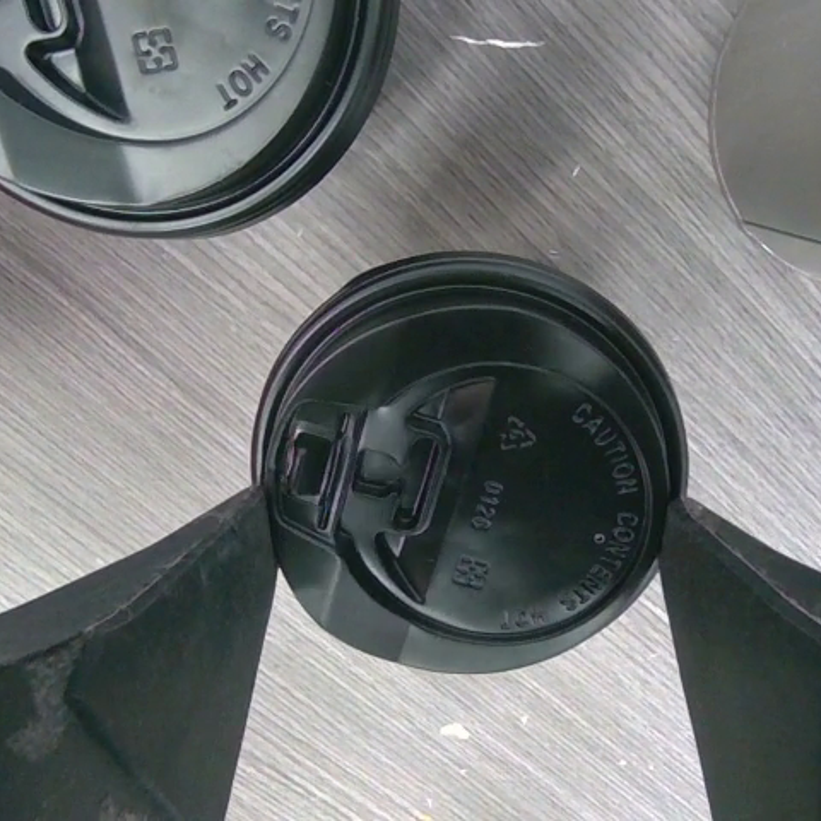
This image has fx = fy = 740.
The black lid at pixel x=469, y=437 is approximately 8.0 centimeters in width.
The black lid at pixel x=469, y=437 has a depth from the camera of 13.9 centimeters.
